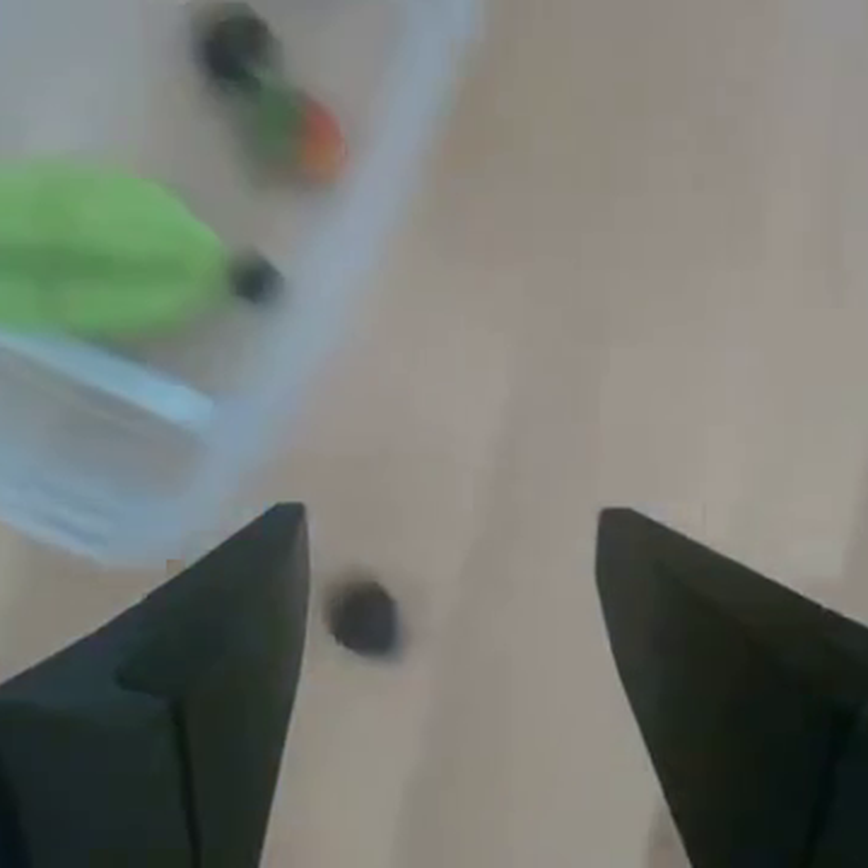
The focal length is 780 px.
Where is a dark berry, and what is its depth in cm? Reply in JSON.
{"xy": [367, 618], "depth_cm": 26.2}
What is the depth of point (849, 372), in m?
0.290
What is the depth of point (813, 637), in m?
0.069
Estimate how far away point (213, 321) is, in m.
0.258
